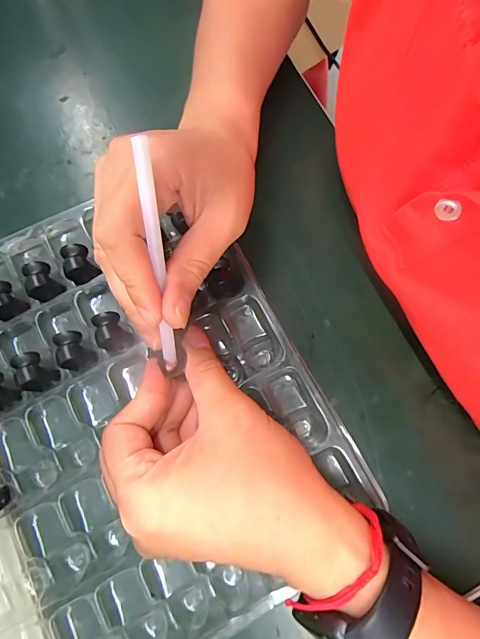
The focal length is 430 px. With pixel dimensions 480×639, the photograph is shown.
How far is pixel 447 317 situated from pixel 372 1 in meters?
0.17

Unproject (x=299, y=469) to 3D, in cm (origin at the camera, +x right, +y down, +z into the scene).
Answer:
(2.4, 6.1, 18.0)

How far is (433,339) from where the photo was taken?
23.5cm

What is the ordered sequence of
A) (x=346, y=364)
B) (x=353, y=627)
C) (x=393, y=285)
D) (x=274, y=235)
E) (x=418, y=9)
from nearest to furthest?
(x=353, y=627), (x=418, y=9), (x=393, y=285), (x=346, y=364), (x=274, y=235)

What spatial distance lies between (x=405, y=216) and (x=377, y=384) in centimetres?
10.9

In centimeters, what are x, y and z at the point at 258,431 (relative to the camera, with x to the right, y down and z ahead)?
(0.8, 4.6, 18.4)

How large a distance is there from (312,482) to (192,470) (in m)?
0.05

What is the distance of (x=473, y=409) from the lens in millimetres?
229

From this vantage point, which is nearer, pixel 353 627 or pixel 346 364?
pixel 353 627

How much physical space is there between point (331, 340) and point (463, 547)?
5.42 inches

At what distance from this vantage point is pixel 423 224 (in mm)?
212

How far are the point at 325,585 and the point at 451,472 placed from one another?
12.8cm

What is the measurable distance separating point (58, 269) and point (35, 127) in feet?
0.42

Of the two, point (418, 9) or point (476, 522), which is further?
point (476, 522)

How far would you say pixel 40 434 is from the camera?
25.3 centimetres

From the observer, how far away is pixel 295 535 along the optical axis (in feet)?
0.57

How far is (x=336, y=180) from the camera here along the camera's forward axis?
1.048 feet

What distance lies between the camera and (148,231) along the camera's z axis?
181 mm

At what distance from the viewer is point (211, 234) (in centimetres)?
20.5

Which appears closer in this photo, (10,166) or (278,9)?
(278,9)

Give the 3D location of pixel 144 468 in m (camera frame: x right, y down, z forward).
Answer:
(-0.039, 0.060, 0.182)

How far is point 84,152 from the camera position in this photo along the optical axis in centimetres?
31.5

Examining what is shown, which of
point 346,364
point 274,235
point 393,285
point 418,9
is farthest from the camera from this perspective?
point 274,235
